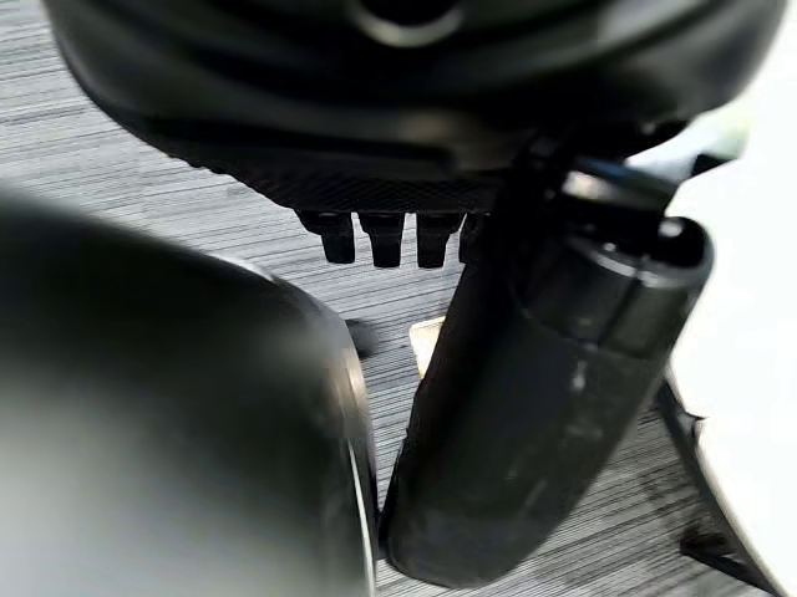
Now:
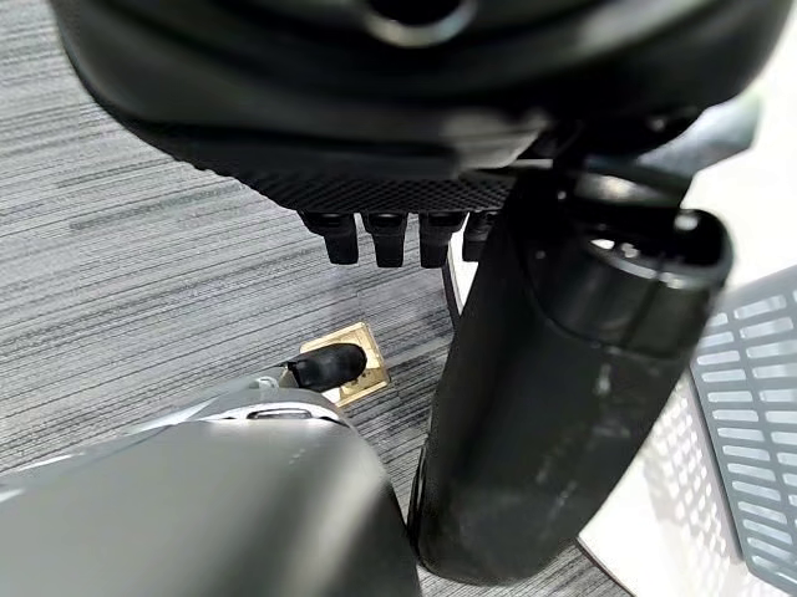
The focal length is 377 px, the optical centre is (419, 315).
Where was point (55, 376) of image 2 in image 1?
hidden
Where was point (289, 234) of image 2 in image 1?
hidden
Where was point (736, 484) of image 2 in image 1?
out of view
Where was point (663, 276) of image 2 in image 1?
on the gripper
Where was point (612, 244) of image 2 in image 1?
on the gripper
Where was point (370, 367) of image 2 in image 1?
hidden
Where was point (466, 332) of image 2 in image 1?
on the gripper
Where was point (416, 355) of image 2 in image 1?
hidden
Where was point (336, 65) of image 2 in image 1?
on the gripper
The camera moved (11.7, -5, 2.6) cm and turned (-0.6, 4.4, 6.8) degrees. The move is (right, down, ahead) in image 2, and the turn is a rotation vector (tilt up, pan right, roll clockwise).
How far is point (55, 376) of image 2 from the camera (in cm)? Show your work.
Same point in image 1: hidden, so can't triangulate
Depth ~ 53.4 cm
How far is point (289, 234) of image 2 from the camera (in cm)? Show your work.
Same point in image 1: hidden, so can't triangulate
Depth ~ 63.7 cm
